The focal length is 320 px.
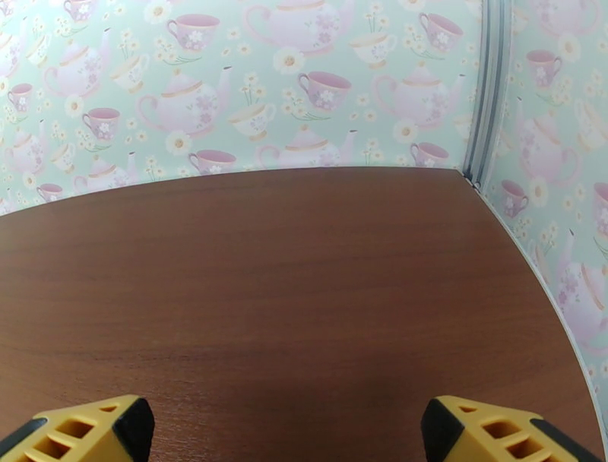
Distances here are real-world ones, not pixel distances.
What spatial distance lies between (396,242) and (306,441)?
197 millimetres

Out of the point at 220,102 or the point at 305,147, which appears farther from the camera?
the point at 305,147

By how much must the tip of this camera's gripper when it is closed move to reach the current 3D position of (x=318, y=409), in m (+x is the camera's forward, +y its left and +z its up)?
(0.091, -0.011, -0.047)

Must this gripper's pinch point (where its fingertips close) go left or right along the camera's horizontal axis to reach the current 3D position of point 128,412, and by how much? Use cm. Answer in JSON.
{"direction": "left", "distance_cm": 5.0}

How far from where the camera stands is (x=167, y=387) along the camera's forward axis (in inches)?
7.53

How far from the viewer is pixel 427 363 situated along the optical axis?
199 millimetres

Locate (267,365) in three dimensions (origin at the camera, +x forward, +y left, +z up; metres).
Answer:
(0.206, 0.019, -0.074)

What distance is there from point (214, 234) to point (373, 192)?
0.184m

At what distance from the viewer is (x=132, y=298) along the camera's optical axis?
0.251 m

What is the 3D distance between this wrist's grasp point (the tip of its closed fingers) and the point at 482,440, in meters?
0.055

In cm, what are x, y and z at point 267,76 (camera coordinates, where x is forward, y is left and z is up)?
(36.0, 3.7, 22.5)

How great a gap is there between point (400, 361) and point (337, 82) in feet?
1.116

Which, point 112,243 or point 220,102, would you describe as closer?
point 112,243

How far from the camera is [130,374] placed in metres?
0.196

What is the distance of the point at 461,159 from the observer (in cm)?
44.1

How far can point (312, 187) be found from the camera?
37.0 cm

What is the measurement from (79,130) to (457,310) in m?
0.536

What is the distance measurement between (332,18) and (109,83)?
311mm

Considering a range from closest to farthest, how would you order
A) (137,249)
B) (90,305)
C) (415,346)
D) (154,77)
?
(415,346)
(90,305)
(137,249)
(154,77)

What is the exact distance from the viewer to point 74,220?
1.147 feet

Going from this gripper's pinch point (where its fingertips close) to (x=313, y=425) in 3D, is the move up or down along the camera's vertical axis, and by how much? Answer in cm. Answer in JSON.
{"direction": "down", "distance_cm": 5.4}

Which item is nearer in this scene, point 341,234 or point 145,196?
point 341,234

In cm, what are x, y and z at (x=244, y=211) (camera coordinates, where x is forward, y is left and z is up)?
(33.8, 5.6, 4.5)

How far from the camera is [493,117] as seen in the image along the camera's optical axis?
0.365 m

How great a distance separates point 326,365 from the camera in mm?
204

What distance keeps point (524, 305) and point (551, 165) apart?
0.634ft

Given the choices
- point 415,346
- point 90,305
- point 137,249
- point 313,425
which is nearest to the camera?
point 313,425
